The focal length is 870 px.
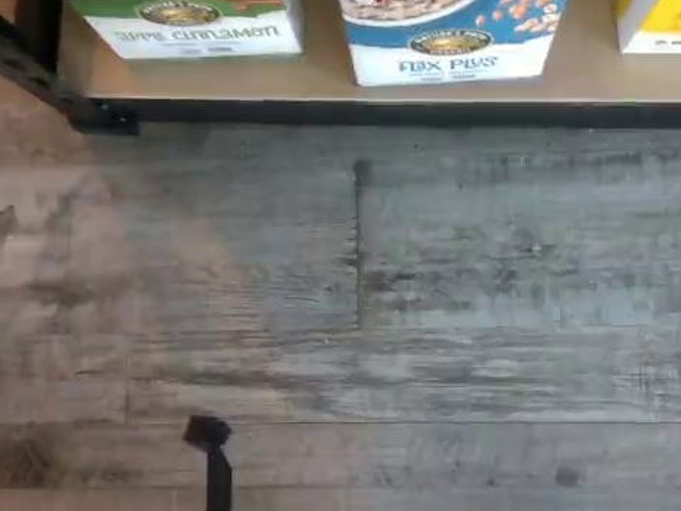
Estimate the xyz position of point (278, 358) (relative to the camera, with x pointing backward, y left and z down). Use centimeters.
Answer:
(-67.0, 4.7, 7.9)

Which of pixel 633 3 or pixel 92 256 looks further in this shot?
pixel 92 256

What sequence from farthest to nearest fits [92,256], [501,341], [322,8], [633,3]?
[92,256] → [501,341] → [322,8] → [633,3]

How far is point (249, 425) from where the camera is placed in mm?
668

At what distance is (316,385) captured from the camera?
665mm

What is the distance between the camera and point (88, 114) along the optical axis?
64.8 centimetres

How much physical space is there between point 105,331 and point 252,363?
11.7cm

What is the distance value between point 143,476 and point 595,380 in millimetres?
348

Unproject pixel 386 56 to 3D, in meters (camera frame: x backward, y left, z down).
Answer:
(-0.538, -0.028, -0.122)

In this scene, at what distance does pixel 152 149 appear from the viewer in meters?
0.699

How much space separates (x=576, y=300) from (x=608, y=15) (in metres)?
0.205

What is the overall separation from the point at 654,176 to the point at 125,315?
41.7cm

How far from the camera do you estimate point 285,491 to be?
66.0 cm

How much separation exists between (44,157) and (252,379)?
0.787 ft

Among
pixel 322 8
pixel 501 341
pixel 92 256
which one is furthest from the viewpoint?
pixel 92 256

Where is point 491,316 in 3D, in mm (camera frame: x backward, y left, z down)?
(-655, -114, 46)

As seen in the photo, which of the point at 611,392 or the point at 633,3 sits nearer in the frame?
the point at 633,3

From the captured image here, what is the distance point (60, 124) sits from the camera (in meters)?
0.710

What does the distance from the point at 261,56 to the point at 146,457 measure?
1.022 feet

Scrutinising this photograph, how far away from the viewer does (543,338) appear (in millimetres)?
649

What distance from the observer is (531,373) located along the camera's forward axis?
648 mm

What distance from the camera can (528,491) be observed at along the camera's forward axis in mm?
639

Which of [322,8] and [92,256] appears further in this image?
[92,256]
